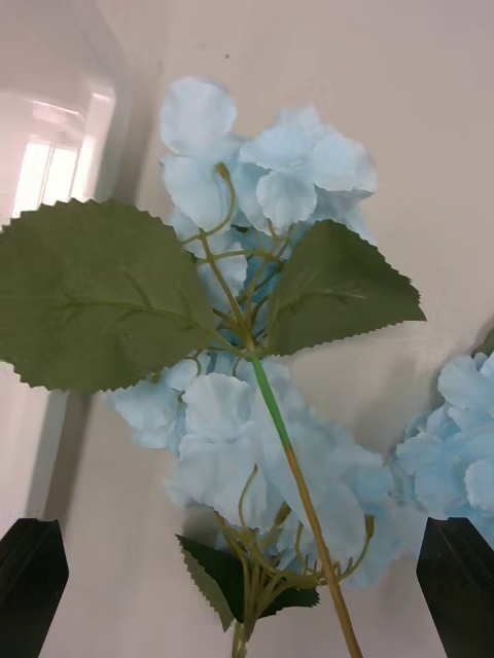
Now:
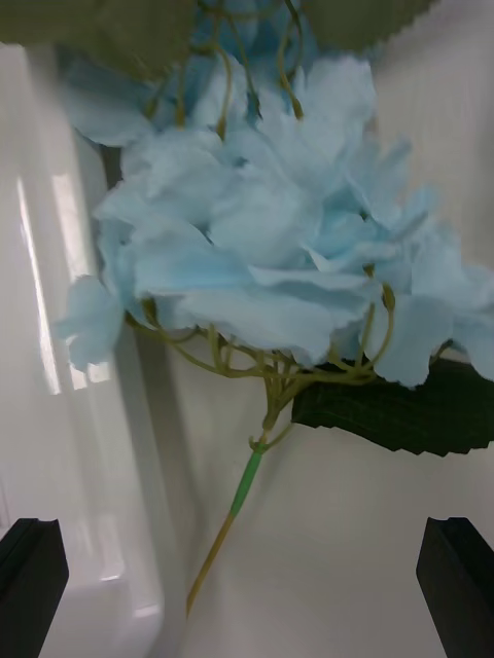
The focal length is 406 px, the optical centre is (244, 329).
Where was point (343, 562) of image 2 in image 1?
out of view
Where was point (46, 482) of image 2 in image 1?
out of view
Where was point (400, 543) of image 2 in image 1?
out of view
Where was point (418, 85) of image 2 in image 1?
[330, 361]
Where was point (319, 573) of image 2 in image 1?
out of view
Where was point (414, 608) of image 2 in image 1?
out of view
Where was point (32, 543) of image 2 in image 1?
on the gripper
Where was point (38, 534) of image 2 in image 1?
on the gripper
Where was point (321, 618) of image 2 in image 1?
out of view
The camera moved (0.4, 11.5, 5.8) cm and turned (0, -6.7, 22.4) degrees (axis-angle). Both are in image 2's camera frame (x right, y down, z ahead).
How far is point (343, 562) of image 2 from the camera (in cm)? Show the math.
Same point in image 1: out of view, so can't triangulate
Depth by eye: about 19.6 cm
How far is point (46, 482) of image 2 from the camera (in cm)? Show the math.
Same point in image 1: out of view, so can't triangulate
Depth by eye: about 17.8 cm
